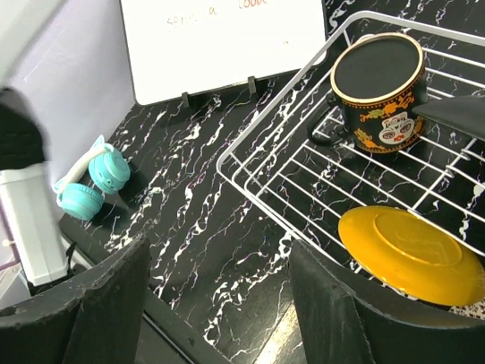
1. Pulling the black-orange mug toward the side edge of the photo it's farthest from: right or left?
Left.
2. Which image direction, left or right, takes a centred tool toward the black-orange mug?
Right.
